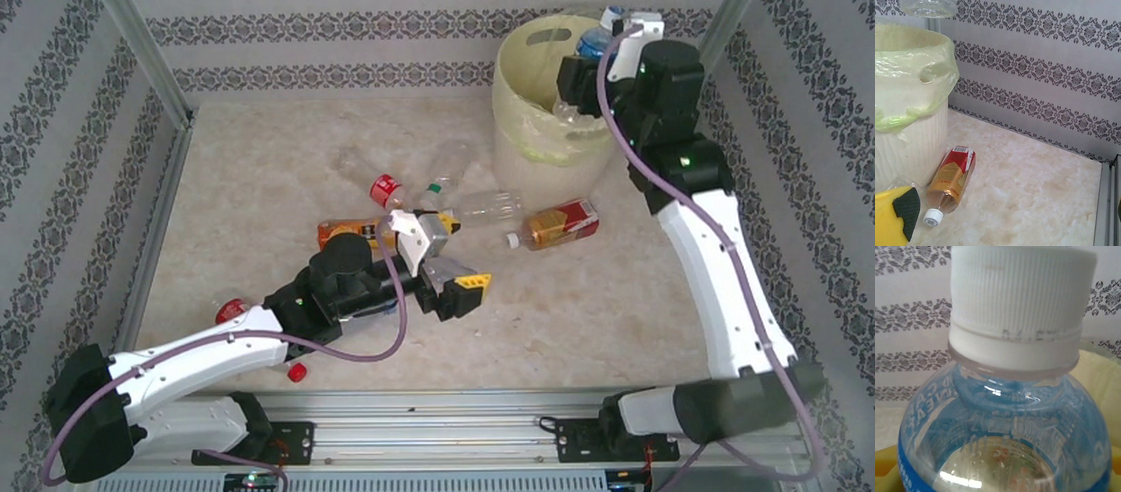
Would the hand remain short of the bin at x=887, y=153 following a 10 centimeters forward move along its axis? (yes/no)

Yes

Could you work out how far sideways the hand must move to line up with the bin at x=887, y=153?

Roughly 22.9 centimeters to the left.

